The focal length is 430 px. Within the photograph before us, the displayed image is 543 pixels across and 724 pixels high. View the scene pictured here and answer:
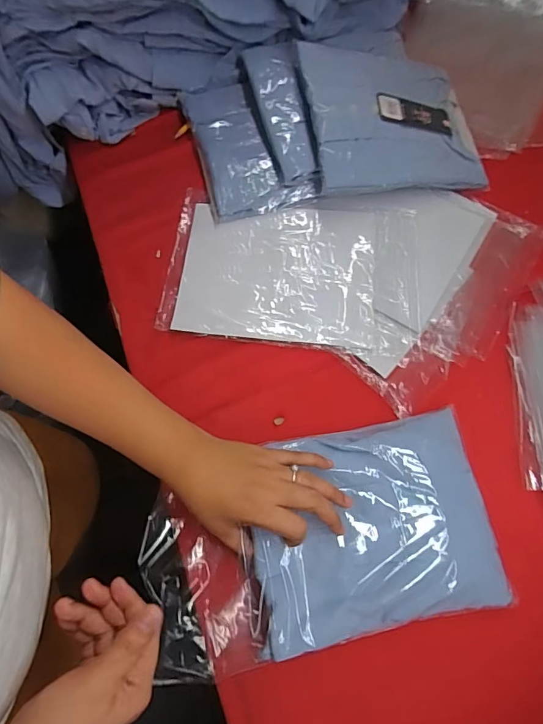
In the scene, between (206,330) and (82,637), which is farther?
(206,330)

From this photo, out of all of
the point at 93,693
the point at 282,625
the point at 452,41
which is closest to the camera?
the point at 93,693

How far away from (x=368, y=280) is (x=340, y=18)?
1.313ft

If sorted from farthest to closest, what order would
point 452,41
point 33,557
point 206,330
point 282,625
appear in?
1. point 452,41
2. point 206,330
3. point 282,625
4. point 33,557

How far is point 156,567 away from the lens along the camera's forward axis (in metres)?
0.435

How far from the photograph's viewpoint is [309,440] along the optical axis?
49.3cm

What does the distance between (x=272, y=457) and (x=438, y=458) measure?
0.185m

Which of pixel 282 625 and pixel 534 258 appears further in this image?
pixel 534 258

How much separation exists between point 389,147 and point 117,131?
397mm

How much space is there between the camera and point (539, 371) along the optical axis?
521 mm

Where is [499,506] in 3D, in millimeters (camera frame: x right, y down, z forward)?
(264, 168, 500)

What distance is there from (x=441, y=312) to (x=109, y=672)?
51.0 cm

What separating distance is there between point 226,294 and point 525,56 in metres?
0.645

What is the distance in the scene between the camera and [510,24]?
724 millimetres

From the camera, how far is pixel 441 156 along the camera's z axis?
0.595 metres

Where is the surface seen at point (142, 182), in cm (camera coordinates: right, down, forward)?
(-18.9, -26.3, 63.3)

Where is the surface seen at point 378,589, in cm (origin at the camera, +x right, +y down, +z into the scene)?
(10.8, 22.8, 43.2)

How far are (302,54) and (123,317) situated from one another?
1.405 feet

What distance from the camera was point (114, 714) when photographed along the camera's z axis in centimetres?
31.6

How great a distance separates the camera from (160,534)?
0.441 meters

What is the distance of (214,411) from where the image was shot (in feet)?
1.731

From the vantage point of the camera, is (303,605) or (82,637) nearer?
(82,637)

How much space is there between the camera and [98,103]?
2.023 feet
